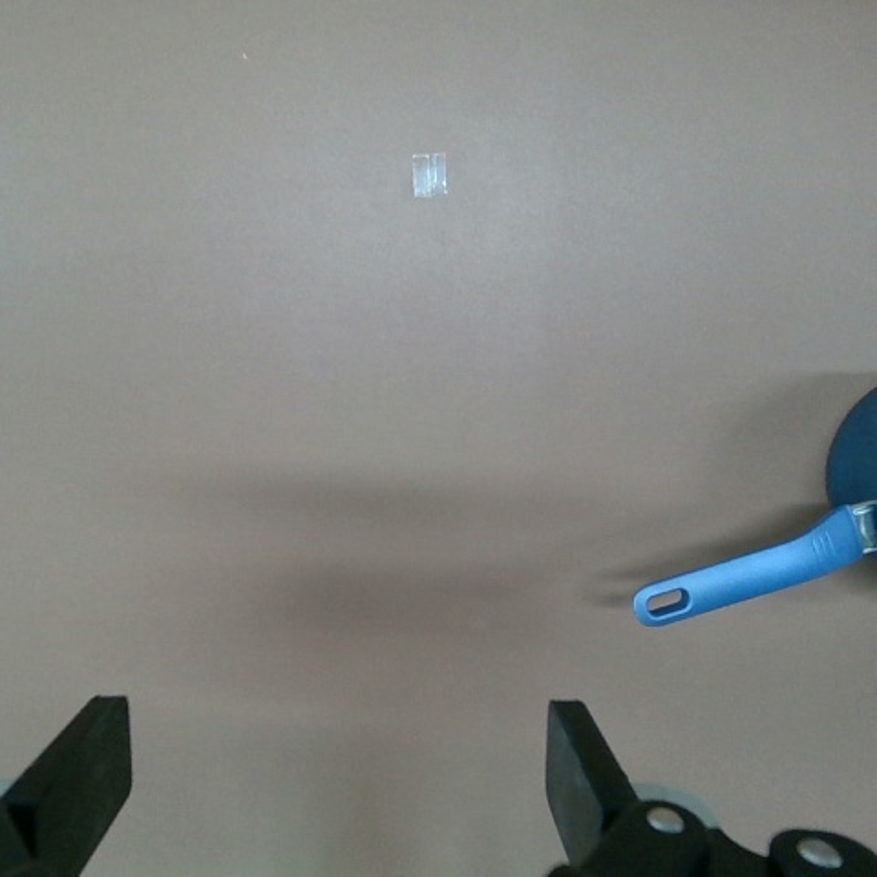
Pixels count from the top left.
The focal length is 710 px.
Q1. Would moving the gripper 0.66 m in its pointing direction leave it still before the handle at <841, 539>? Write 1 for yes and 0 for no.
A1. 0

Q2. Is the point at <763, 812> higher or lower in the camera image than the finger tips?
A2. lower

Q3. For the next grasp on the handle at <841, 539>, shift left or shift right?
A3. right

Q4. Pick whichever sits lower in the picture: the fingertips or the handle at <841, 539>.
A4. the fingertips

